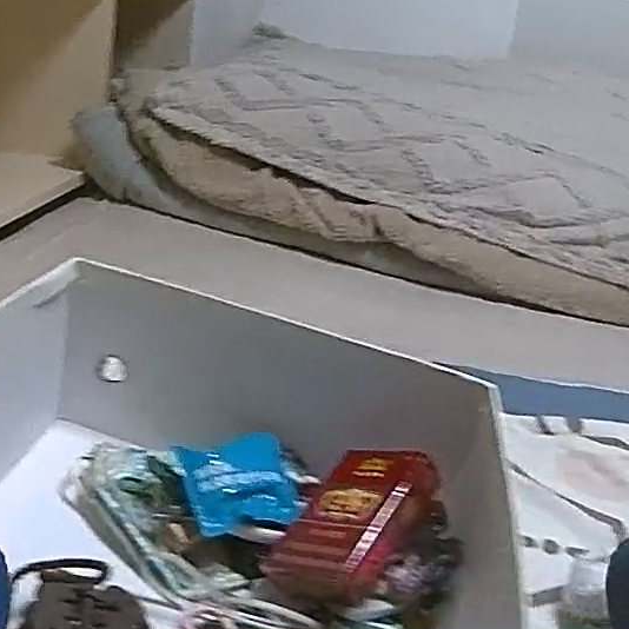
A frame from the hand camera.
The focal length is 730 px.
Measured from the camera, what are the coordinates of the red packet along x right, y down, z forward? Please use millimetres. Answer: 29, 89, 335
What translation vector, in millimetres, points from the camera to the blue sachet? Axes: x right, y down, z forward. Answer: -34, 70, 390
